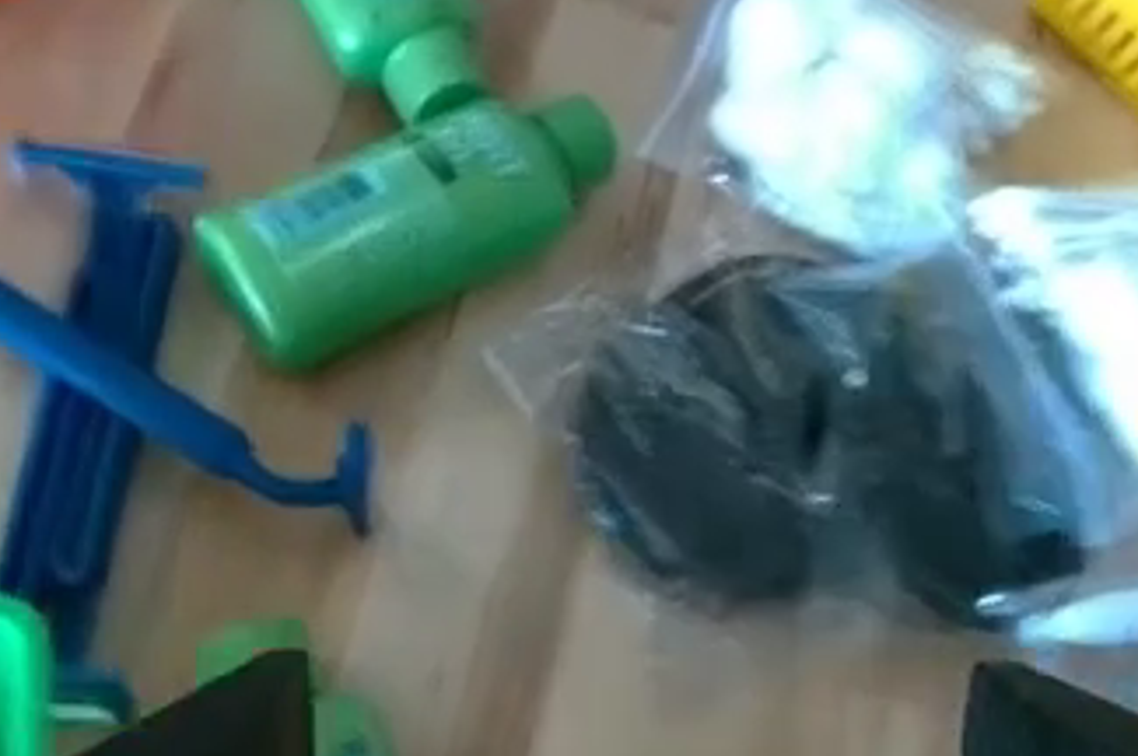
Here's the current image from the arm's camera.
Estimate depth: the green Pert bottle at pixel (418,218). About 25.1 centimetres
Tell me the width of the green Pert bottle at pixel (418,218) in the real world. About 3.8 centimetres
